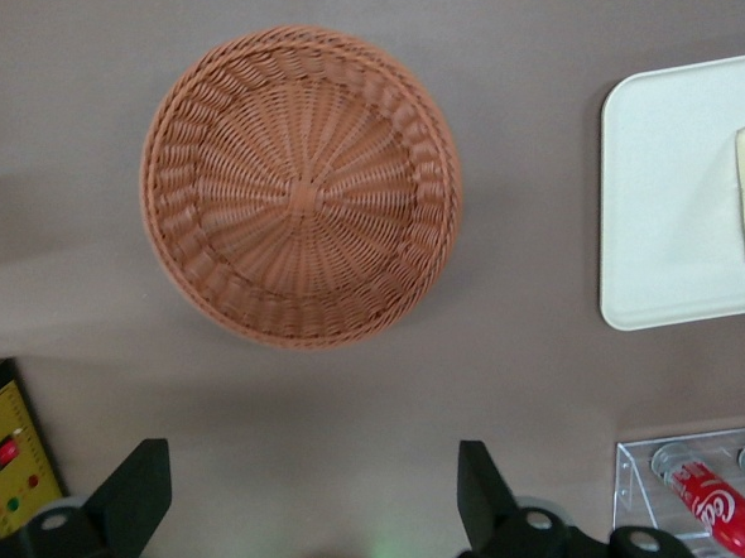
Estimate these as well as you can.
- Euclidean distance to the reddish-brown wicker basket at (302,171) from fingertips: 360 millimeters.
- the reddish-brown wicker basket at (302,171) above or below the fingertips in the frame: Above.
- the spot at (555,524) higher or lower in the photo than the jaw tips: Lower.
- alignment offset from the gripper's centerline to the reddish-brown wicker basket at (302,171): Left 37 millimeters, then up 115 millimeters.
